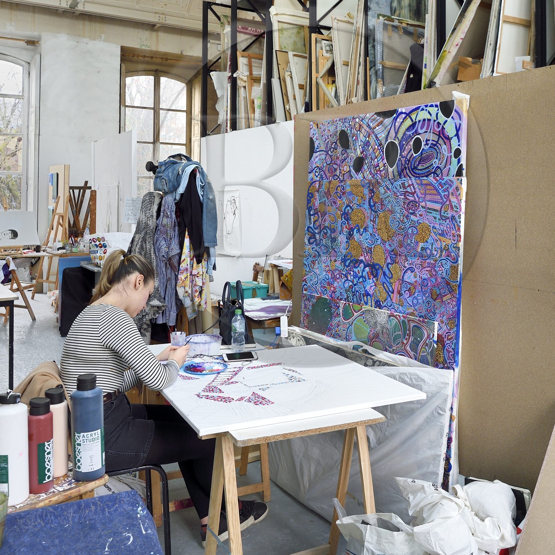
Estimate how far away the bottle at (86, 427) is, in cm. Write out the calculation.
Edges: (86, 373), (89, 480)
Real size: about 29.1 cm
Apparent size = sqrt((89 - 86)^2 + (480 - 373)^2) = 107 px
Focal length: about 620 px
Depth = focal length * real size / apparent size = 620 * 29.1 / 107 = 168.6 cm
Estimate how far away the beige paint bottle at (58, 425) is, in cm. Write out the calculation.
Edges: (55, 387), (64, 475)
Real size: about 24.4 cm
Apparent size = sqrt((64 - 55)^2 + (475 - 387)^2) = 88 px
Depth = focal length * real size / apparent size = 620 * 24.4 / 88 = 171.9 cm
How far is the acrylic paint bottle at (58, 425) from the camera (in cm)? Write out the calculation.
Edges: (55, 387), (64, 475)
Real size: about 24.1 cm
Apparent size = sqrt((64 - 55)^2 + (475 - 387)^2) = 88 px
Depth = focal length * real size / apparent size = 620 * 24.1 / 88 = 169.8 cm
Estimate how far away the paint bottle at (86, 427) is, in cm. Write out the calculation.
Edges: (86, 372), (89, 479)
Real size: about 28.9 cm
Apparent size = sqrt((89 - 86)^2 + (479 - 372)^2) = 107 px
Depth = focal length * real size / apparent size = 620 * 28.9 / 107 = 167.5 cm
